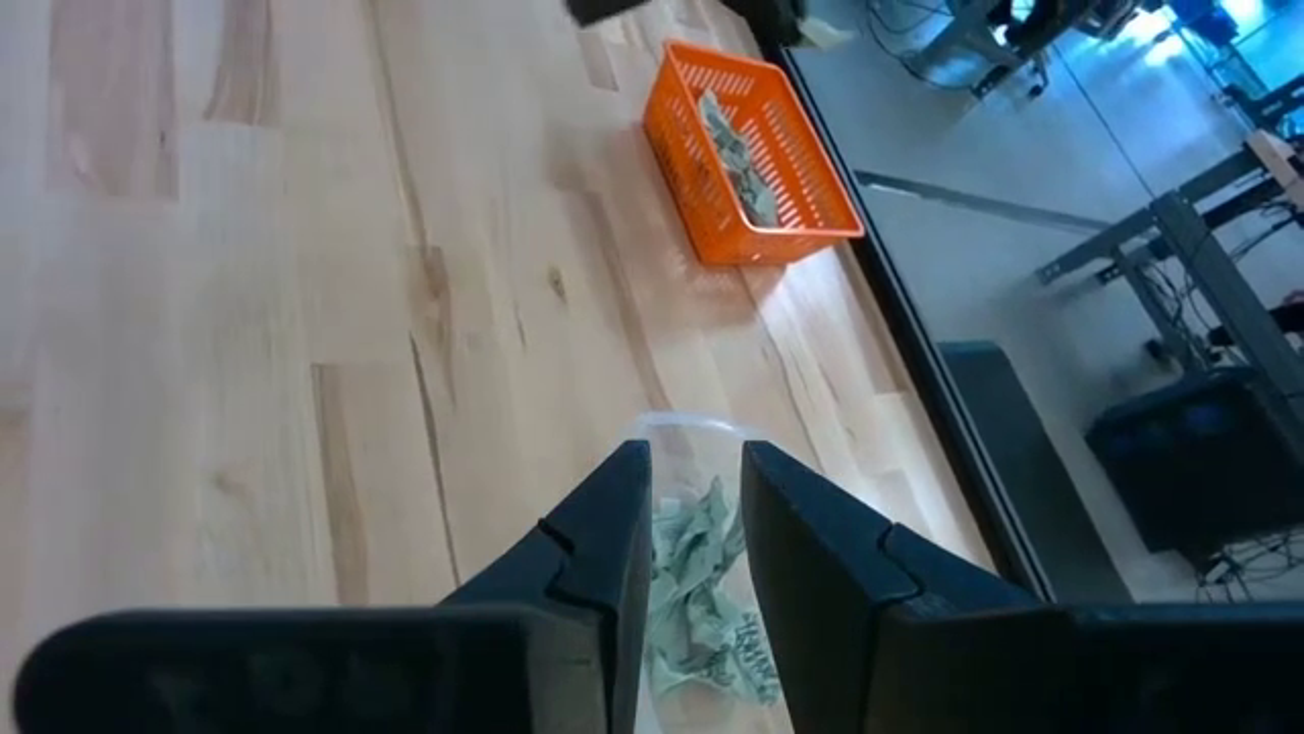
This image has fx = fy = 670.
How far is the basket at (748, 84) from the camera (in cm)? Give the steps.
True size ~ 15.7 cm
Edges: (698, 47), (788, 261)
Apparent size = sqrt((788 - 698)**2 + (261 - 47)**2) = 232 px
Depth = focal length * true size / apparent size = 670 * 15.7 / 232 = 45.3 cm
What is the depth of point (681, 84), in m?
0.421
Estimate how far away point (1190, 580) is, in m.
2.229
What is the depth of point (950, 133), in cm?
297.0
